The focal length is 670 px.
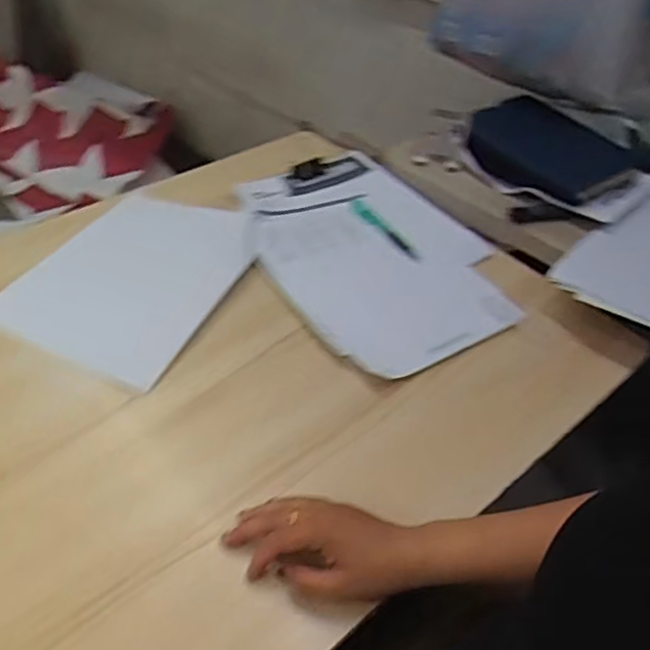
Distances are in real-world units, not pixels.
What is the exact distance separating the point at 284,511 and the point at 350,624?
0.323ft

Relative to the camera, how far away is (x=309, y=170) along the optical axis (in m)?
0.939

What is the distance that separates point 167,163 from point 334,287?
168.1cm

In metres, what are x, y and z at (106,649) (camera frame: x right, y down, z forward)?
(-0.157, 0.234, 0.477)

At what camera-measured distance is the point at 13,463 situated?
1.884 ft

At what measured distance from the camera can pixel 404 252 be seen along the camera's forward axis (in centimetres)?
82.1

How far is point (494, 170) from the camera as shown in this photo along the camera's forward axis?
2.905 feet

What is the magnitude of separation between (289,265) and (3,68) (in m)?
2.208

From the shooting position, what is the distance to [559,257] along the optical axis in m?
0.810

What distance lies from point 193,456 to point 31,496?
0.451 feet

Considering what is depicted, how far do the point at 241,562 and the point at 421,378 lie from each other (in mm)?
262

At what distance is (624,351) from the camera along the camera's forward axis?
74.6cm

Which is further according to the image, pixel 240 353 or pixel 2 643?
pixel 240 353

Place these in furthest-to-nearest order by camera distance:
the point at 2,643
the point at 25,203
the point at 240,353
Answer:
the point at 25,203, the point at 240,353, the point at 2,643

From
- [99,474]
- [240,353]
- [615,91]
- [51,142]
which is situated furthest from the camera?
[51,142]

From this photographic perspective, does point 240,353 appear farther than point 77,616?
Yes

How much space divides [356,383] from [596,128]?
517 mm

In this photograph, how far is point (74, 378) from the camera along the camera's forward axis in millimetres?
633

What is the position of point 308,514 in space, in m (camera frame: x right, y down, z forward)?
(-0.013, 0.150, 0.527)

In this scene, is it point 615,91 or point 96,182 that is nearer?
point 615,91

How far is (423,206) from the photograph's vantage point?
0.875 m

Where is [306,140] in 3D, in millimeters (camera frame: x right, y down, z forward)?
(-27, -268, 975)

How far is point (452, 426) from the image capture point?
0.649 meters
